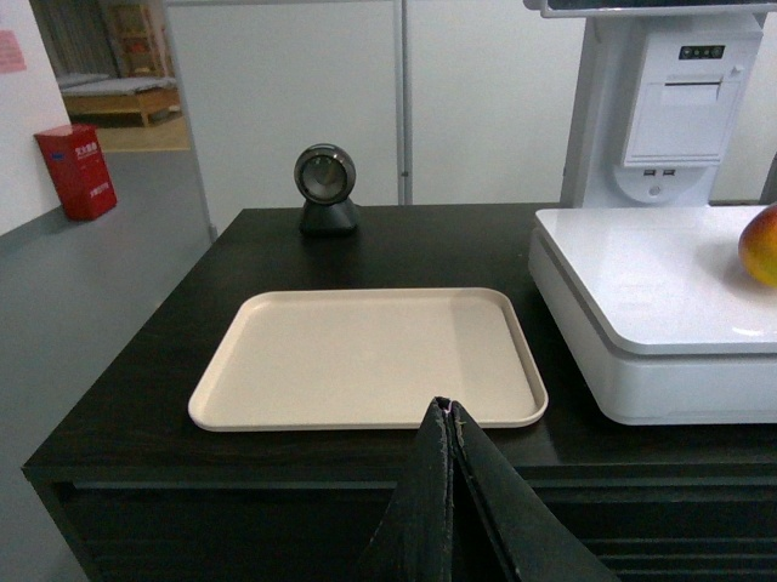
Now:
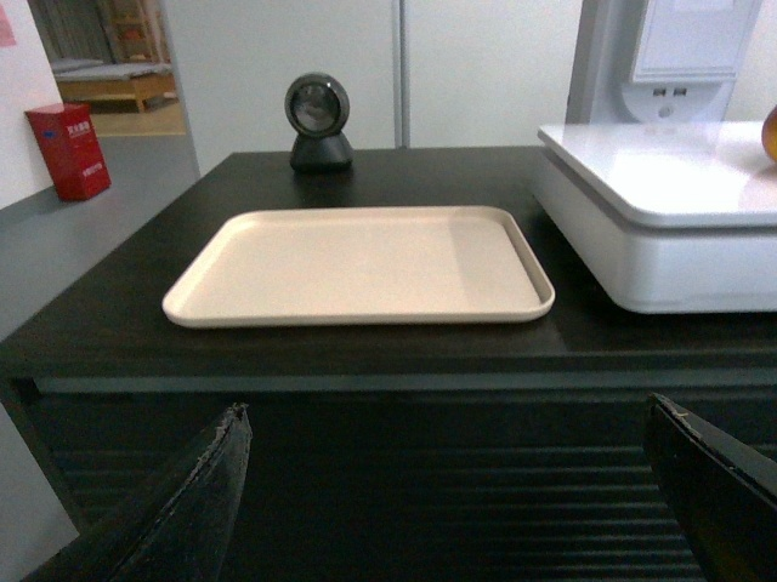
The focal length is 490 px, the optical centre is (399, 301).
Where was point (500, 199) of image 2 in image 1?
[500, 270]
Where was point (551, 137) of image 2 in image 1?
[546, 227]
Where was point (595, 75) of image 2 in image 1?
[589, 156]
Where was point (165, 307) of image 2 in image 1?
[191, 410]
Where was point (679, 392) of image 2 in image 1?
[662, 493]
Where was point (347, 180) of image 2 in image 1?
[354, 244]
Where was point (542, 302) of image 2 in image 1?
[536, 408]
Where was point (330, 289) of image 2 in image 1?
[341, 384]
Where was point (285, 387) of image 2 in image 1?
[302, 490]
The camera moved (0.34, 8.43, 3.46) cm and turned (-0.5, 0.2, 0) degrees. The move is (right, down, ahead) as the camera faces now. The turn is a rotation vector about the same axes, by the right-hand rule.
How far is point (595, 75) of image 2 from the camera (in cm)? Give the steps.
Same point in image 1: (589, 156)
Lens distortion: small
With the camera's turn undone = (589, 156) rotated by (0.5, -0.2, 0) degrees = (588, 152)
Parallax in y = 152 - 75 = 77 px
Pixels from centre = 152 - 301 = -149 px
Depth = (focal length × move down - pixels from centre × move ahead) / parallax = (490 × 8.43 - (-149) × 3.46) / 77 = (4130.7 - (-515.54)) / 77 = 4646.24 / 77 = 60.3 cm
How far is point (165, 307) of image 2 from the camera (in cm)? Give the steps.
Same point in image 1: (191, 410)
Lens distortion: small
With the camera's turn undone = (191, 410) rotated by (0.5, -0.2, 0) degrees = (189, 406)
Parallax in y = 406 - 307 = 99 px
Pixels from centre = 406 - 301 = 105 px
Depth = (focal length × move down - pixels from centre × move ahead) / parallax = (490 × 8.43 - 105 × 3.46) / 99 = (4130.7 - 363.3) / 99 = 3767.4 / 99 = 38.1 cm
